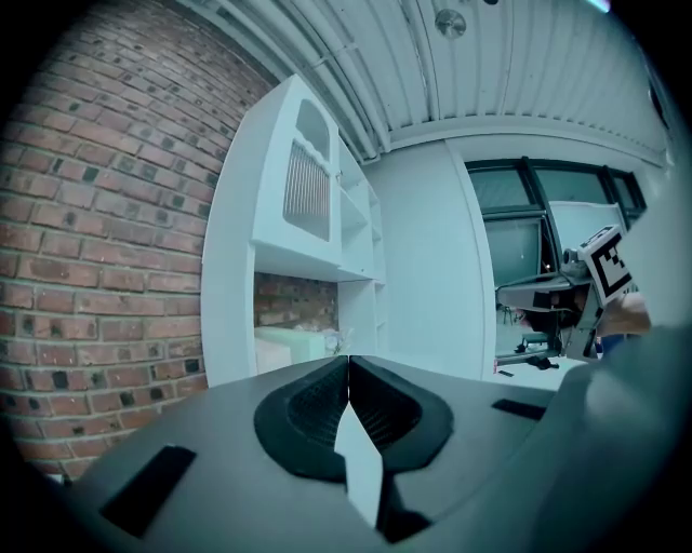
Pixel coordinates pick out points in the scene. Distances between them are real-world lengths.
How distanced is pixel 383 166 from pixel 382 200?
422 millimetres

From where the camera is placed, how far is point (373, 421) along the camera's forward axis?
0.256 ft

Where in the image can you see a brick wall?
[96, 215]

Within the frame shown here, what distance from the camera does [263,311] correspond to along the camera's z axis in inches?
22.96

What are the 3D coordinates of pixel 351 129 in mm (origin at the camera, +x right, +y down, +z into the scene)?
(44, -1307, 1168)

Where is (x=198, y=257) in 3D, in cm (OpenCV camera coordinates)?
(-43.6, -5.3, 38.2)

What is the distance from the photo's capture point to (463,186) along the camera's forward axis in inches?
47.49

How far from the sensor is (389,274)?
137.1cm

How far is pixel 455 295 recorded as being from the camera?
115.4 cm

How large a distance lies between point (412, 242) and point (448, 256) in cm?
32.0

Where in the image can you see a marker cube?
(609,264)

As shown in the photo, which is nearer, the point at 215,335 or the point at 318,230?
the point at 215,335

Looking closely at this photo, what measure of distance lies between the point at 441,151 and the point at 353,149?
3.021 ft

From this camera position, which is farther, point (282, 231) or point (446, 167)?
point (446, 167)

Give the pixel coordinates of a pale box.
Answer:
(290,348)

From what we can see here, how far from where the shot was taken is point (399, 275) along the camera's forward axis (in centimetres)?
133.9

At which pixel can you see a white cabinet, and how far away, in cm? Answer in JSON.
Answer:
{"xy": [234, 269], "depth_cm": 25.7}

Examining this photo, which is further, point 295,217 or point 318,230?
point 318,230

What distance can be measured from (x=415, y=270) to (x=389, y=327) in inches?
20.64

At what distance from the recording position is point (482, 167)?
1380 mm

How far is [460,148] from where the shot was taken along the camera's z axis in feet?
4.225
